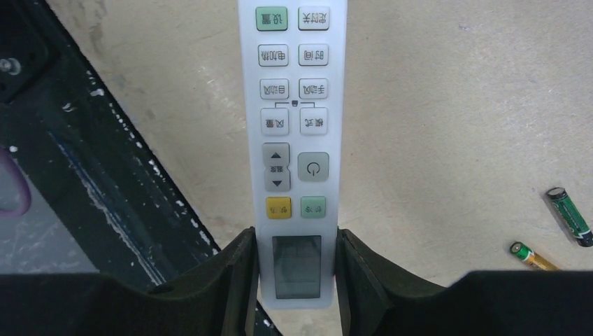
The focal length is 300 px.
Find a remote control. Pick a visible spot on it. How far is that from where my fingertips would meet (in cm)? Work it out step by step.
Where the fingertips would meet: at (298, 226), depth ≈ 14.8 cm
Remote control: at (294, 119), depth ≈ 10.8 cm
Forward = object depth − fingertip depth = 10.8 − 14.8 = -4.0 cm
Right of the fingertips ≈ -0.1 cm
Down from the fingertips ≈ -4.5 cm
Total distance = √(forward² + right² + down²) = √((-4.0)² + (-0.1)² + (-4.5)²) = 6.0 cm
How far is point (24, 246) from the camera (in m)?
0.284
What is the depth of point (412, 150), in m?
0.213
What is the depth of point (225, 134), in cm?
23.4
